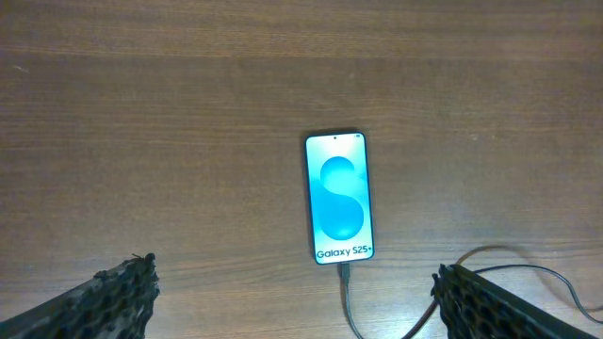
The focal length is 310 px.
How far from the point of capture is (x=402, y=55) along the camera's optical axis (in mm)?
394

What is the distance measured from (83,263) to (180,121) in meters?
0.198

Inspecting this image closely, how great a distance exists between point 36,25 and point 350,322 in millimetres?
509

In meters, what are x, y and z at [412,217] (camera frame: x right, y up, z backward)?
(0.144, -0.063, -0.399)

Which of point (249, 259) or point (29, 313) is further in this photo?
point (249, 259)

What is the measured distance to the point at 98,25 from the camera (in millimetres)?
348

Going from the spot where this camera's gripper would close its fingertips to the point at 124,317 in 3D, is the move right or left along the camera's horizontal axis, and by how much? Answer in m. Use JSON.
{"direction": "left", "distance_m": 0.047}

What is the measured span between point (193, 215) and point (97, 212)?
0.356ft

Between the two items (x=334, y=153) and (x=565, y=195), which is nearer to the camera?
(x=334, y=153)

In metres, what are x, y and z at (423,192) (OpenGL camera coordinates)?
(0.159, -0.029, -0.400)

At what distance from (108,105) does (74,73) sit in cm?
5.1

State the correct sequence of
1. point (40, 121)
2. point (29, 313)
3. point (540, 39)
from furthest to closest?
point (540, 39)
point (40, 121)
point (29, 313)

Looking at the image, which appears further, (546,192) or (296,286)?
(546,192)

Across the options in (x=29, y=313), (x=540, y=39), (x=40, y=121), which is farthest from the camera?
(x=540, y=39)

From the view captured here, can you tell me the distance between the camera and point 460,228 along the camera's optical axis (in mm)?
407

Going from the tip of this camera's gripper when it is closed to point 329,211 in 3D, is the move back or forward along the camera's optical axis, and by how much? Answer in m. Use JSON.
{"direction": "forward", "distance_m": 0.279}

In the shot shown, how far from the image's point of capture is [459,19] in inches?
15.87

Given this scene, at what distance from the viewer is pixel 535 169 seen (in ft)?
1.378

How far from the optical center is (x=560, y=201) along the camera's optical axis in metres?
0.426

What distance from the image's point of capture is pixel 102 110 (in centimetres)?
35.0

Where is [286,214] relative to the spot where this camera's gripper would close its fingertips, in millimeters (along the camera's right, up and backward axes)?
(-18, -21, -283)

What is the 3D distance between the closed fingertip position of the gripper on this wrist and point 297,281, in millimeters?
305

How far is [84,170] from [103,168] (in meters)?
0.021

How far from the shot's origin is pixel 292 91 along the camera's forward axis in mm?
377

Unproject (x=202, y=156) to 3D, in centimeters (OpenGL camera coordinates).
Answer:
(-11.9, 1.6, -36.5)

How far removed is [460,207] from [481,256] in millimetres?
75

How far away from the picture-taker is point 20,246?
34.2 centimetres
